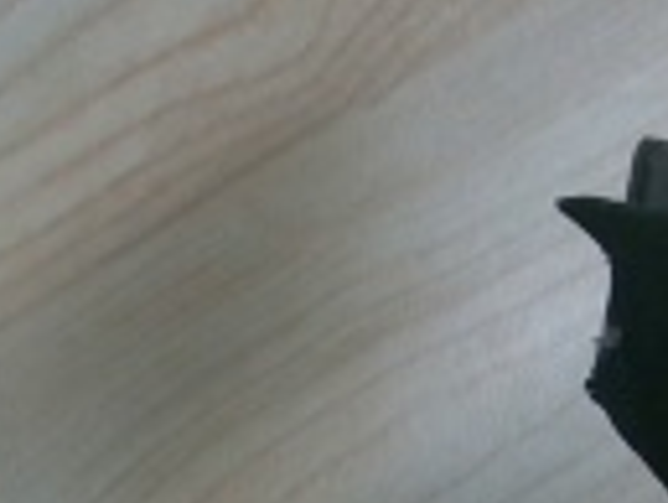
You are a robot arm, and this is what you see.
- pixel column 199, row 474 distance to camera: 15.2 cm
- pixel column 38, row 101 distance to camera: 14.6 cm
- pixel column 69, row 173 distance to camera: 14.8 cm
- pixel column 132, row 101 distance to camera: 14.8 cm
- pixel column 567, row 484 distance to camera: 16.0 cm
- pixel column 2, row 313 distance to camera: 14.7 cm
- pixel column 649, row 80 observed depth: 15.8 cm
